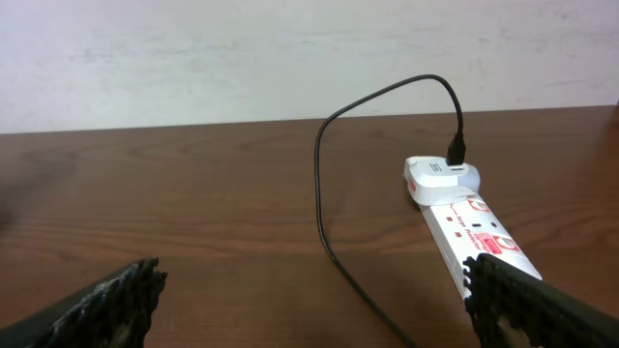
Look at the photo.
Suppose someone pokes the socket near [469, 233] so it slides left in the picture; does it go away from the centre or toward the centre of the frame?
toward the centre
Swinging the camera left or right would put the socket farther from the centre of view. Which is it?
left
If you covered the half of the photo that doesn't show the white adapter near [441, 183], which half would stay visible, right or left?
right
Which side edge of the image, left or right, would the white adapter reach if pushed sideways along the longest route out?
left
